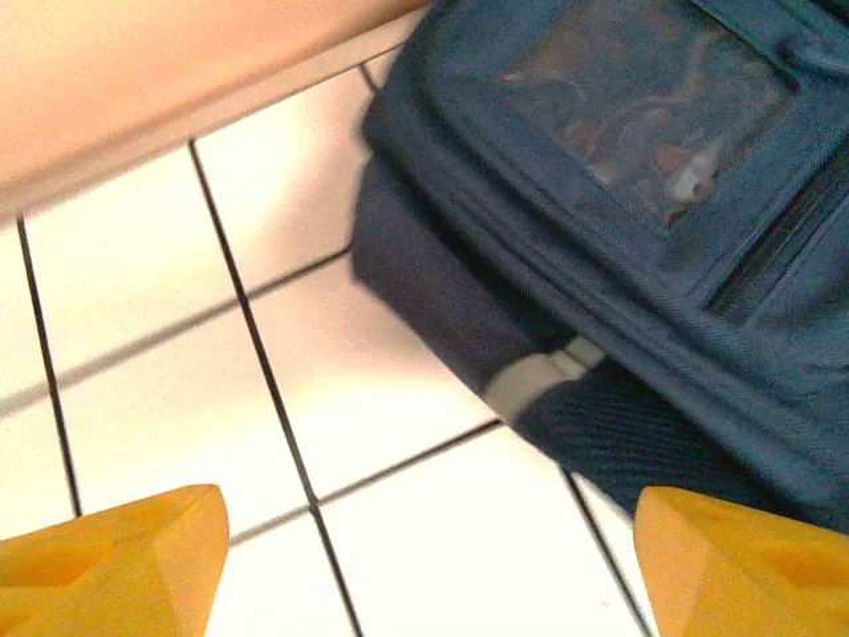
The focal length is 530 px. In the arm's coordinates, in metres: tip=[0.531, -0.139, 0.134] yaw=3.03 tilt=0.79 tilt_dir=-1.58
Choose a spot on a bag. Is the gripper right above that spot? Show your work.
Bag: at (638, 158)
Where the gripper would land: (460, 504)
Offset right in the image: about 0.068 m
Offset up in the image: about 0.117 m
Image right, in the arm's axes = (cos(yaw), sin(yaw)) = (cos(3.03), sin(3.03)) = (-0.994, 0.111)
Image up, in the arm's axes = (-sin(yaw), cos(yaw)) = (-0.111, -0.994)
Move = offset right * image right + offset up * image up = 0.068 * (-0.994, 0.111) + 0.117 * (-0.111, -0.994) = (-0.081, -0.109) m
Goal = tip + move = (0.531, -0.139) + (-0.081, -0.109) = (0.450, -0.248) m
Distance to move = sqrt((-0.081)^2 + (-0.109)^2) = 0.136 m
Lined up (within 0.02 m)? 0.136 >= 0.02, so no
